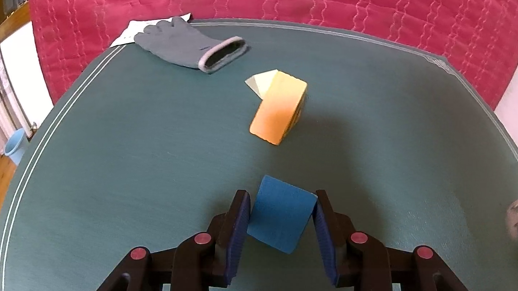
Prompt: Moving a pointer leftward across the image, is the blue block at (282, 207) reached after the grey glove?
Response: no

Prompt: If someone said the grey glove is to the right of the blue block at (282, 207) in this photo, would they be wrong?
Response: yes

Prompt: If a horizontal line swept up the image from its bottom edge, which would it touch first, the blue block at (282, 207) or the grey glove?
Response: the blue block

